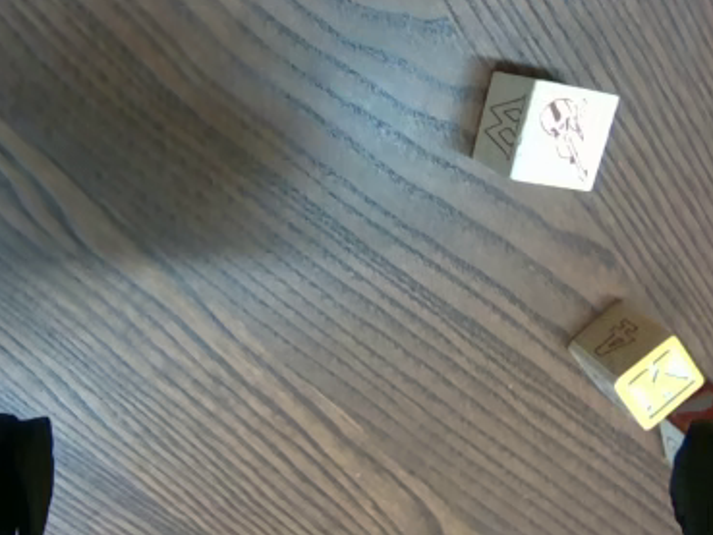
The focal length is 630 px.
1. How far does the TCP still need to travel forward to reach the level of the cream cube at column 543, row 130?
11.3cm
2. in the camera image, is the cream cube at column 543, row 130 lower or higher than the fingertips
higher
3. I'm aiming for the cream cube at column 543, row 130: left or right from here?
right
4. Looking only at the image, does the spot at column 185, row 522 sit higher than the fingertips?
no
